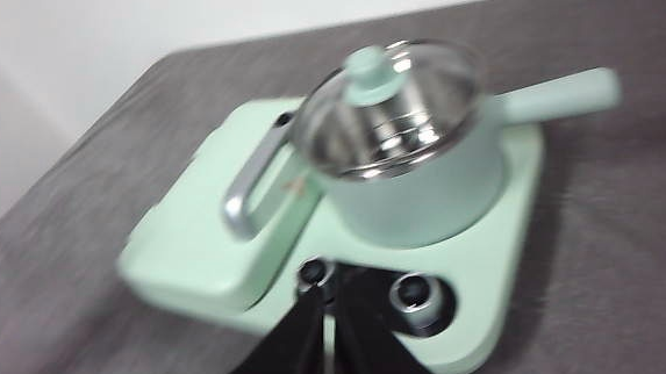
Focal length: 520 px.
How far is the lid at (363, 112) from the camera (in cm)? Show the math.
Real size: about 14.8 cm
Edge pixels: (293, 121), (478, 99)
Size in pixels = sqrt((478 - 293)^2 + (121 - 99)^2) = 186 px
Distance from the camera = focal length * real size / size in pixels = 520 * 14.8 / 186 = 41.4 cm
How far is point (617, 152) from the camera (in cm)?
47.0
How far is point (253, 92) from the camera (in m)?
0.83
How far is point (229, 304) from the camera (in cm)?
42.8
